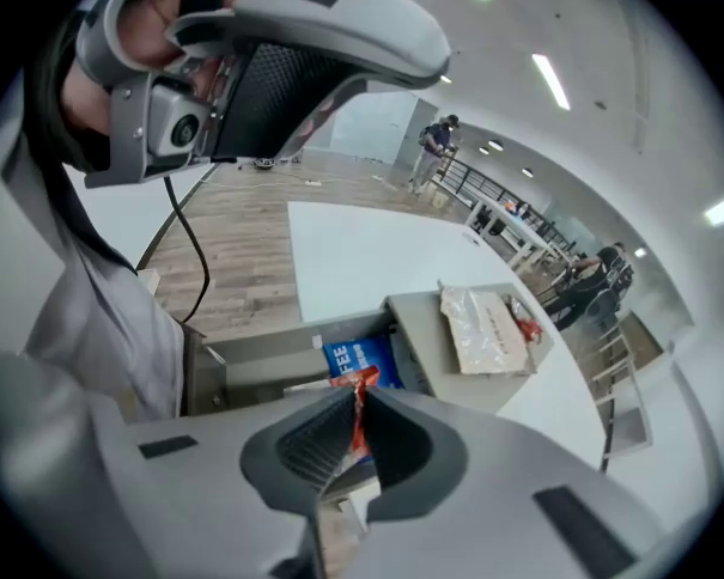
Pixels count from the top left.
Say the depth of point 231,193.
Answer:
about 1.68 metres
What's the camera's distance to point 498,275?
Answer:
about 0.39 metres
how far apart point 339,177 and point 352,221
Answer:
about 3.06 metres
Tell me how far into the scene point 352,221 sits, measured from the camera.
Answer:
about 0.34 metres
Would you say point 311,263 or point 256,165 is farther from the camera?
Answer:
point 256,165
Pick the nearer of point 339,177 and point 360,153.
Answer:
point 339,177
